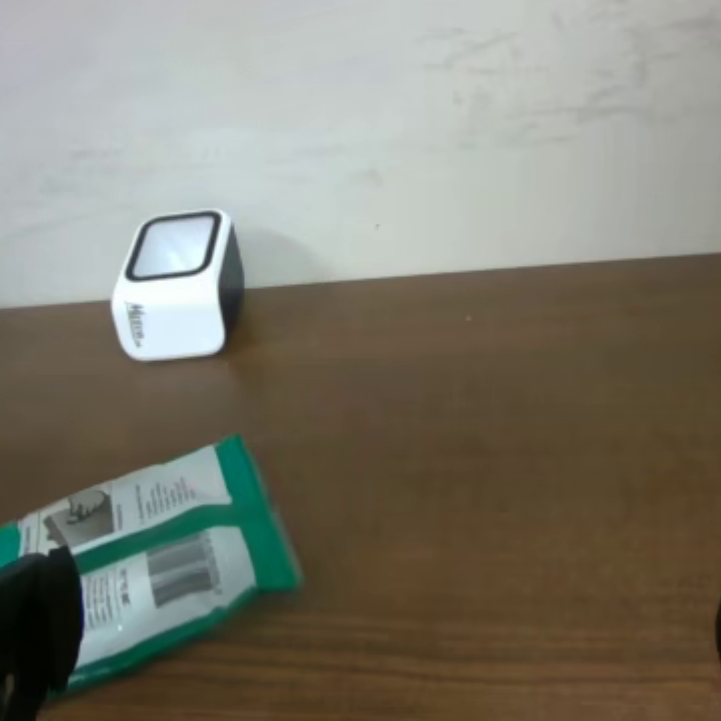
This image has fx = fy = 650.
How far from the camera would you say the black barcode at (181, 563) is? 315 mm
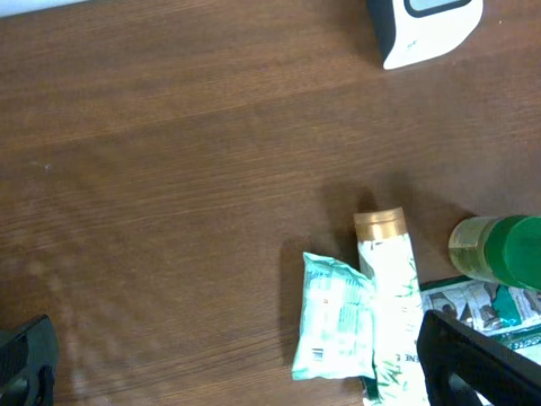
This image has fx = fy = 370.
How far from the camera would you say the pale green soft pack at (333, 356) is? 363 mm
